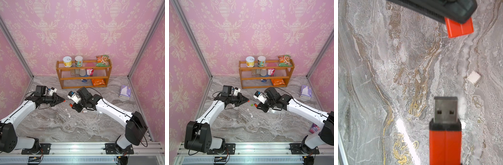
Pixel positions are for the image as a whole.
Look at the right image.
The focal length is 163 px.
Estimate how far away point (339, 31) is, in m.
0.376
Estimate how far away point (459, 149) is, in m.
0.079
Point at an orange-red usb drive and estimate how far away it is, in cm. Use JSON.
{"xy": [445, 153], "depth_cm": 7.9}
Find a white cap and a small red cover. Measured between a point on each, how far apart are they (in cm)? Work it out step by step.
White cap: at (474, 76), depth: about 27.3 cm
Small red cover: at (460, 28), depth: about 10.4 cm
Offset in the image plane: about 4.7 cm
Depth offset = 27.3 - 10.4 = 16.9 cm
Distance = sqrt(offset in the image plane^2 + depth offset^2) = sqrt(4.7^2 + 16.9^2) = 17.5 cm
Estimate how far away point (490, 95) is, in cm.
26.7
